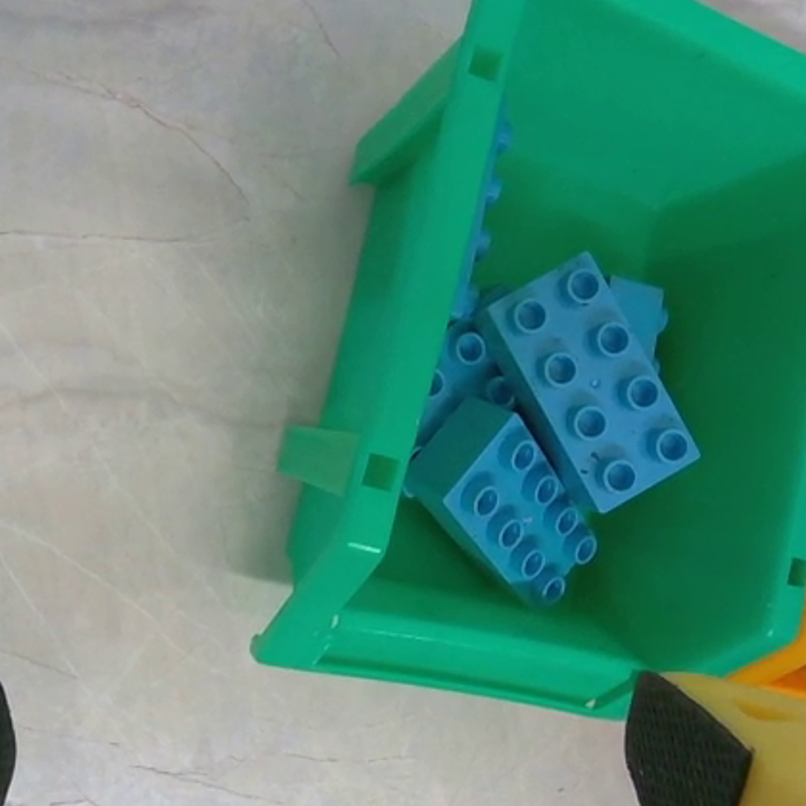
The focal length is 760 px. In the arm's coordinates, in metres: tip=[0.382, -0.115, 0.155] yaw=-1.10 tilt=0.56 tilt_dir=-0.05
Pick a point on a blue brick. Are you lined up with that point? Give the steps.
Blue brick: at (641, 302)
Going straight down, the gripper lands at: (179, 560)
Gap right in the image ≈ 0.131 m
Gap up in the image ≈ 0.075 m
Image right, in the arm's axes = (cos(yaw), sin(yaw)) = (cos(-1.10), sin(-1.10)) = (0.454, -0.891)
Image up, in the arm's axes = (-sin(yaw), cos(yaw)) = (0.891, 0.454)
Move = gap right × image right + gap up × image up = 0.131 × (0.454, -0.891) + 0.075 × (0.891, 0.454) = (0.126, -0.083) m
Target = tip + move = (0.382, -0.115) + (0.126, -0.083) = (0.508, -0.198) m
Distance to move = √(0.126² + (-0.083)²) = 0.151 m
Lined up (within 0.02 m)? 0.151 ≥ 0.02, so no
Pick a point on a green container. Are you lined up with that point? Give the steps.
Green container: at (689, 150)
Going straight down, the gripper lands at: (179, 560)
Gap right in the image ≈ 0.141 m
Gap up in the image ≈ 0.119 m
Image right, in the arm's axes = (cos(yaw), sin(yaw)) = (cos(-1.10), sin(-1.10)) = (0.454, -0.891)
Image up, in the arm's axes = (-sin(yaw), cos(yaw)) = (0.891, 0.454)
Move = gap right × image right + gap up × image up = 0.141 × (0.454, -0.891) + 0.119 × (0.891, 0.454) = (0.170, -0.072) m
Target = tip + move = (0.382, -0.115) + (0.170, -0.072) = (0.552, -0.187) m
Distance to move = √(0.170² + (-0.072)²) = 0.185 m
Lined up (within 0.02 m)? 0.185 ≥ 0.02, so no
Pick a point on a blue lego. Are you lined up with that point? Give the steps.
Blue lego: at (599, 409)
Going straight down, the gripper lands at: (179, 560)
Gap right in the image ≈ 0.102 m
Gap up in the image ≈ 0.042 m
Image right, in the arm's axes = (cos(yaw), sin(yaw)) = (cos(-1.10), sin(-1.10)) = (0.454, -0.891)
Image up, in the arm's axes = (-sin(yaw), cos(yaw)) = (0.891, 0.454)
Move = gap right × image right + gap up × image up = 0.102 × (0.454, -0.891) + 0.042 × (0.891, 0.454) = (0.084, -0.072) m
Target = tip + move = (0.382, -0.115) + (0.084, -0.072) = (0.466, -0.187) m
Distance to move = √(0.084² + (-0.072)²) = 0.111 m
Lined up (within 0.02 m)? 0.111 ≥ 0.02, so no
